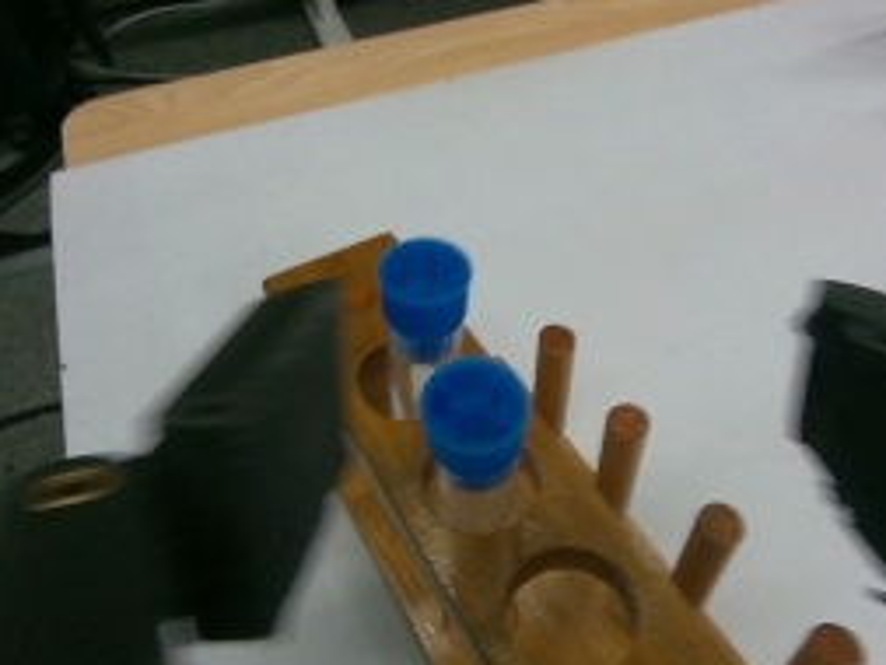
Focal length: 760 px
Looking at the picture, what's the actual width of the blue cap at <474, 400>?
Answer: 0.015 metres
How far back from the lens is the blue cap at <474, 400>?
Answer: 0.118 metres
